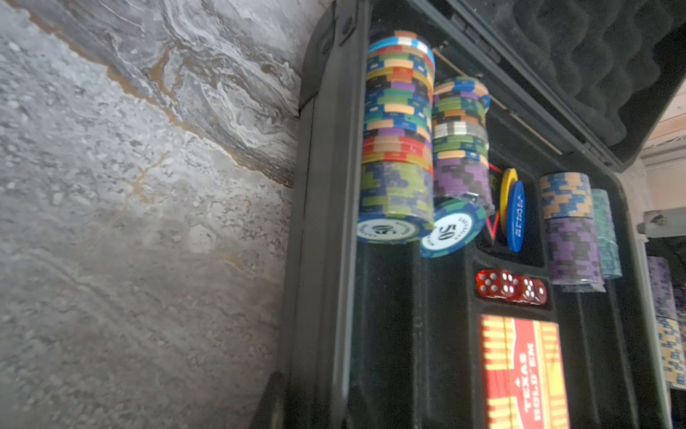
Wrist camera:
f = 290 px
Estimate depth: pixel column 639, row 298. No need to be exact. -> roughly 244 mm
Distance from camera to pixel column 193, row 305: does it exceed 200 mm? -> nope
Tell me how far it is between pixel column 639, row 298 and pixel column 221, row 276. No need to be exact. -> roughly 306 mm
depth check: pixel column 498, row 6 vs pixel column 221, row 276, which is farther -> pixel column 498, row 6
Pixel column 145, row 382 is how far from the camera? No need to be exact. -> roughly 85 mm
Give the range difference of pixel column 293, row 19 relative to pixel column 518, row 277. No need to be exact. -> roughly -27 mm
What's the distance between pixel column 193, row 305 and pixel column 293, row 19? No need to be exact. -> roughly 141 mm
